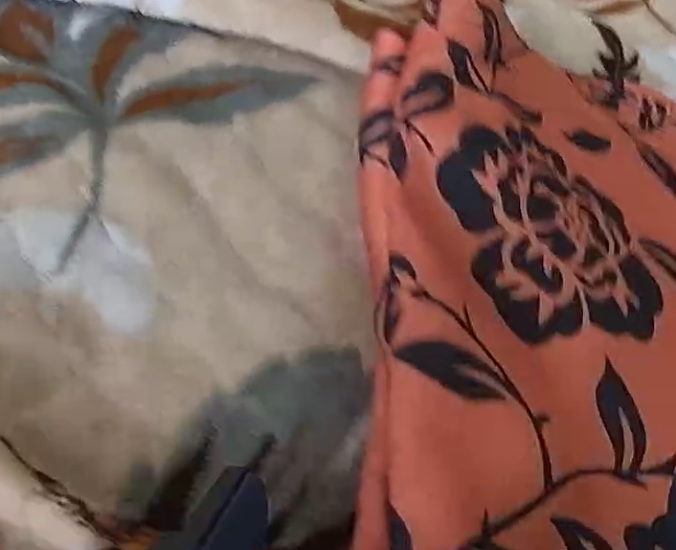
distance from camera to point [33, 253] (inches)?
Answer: 6.4 in
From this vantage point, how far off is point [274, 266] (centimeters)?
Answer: 17.7 cm
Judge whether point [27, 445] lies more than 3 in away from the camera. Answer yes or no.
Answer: Yes
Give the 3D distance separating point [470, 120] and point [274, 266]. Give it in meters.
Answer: 0.076 m
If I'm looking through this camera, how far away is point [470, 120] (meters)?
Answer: 0.178 m
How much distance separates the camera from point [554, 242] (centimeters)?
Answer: 16.7 cm
